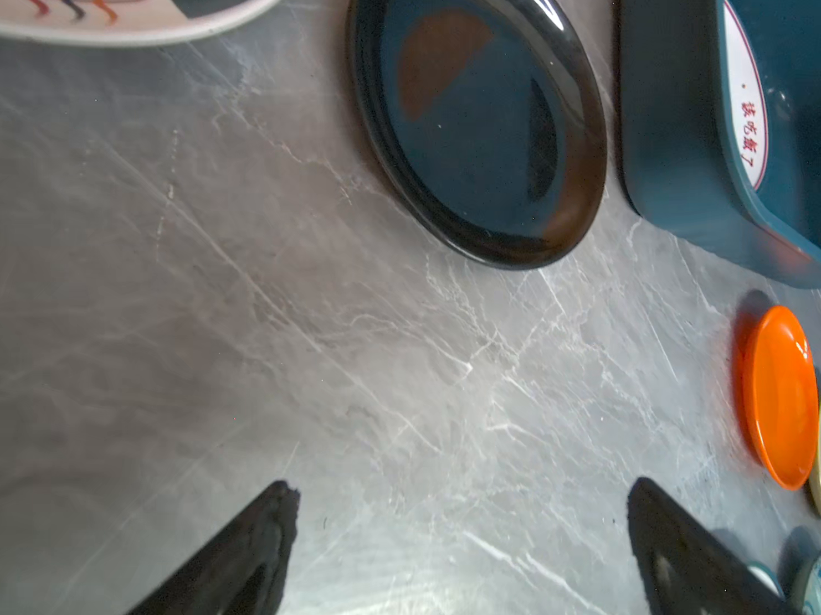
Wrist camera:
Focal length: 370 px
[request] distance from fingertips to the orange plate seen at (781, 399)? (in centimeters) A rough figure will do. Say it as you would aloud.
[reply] Forty-one centimetres.
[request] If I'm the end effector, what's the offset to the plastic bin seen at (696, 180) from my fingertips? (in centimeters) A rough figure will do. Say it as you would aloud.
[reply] Thirteen centimetres to the right, five centimetres up, fifteen centimetres forward.
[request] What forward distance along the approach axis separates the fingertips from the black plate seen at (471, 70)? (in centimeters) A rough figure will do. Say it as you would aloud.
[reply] Fifteen centimetres.
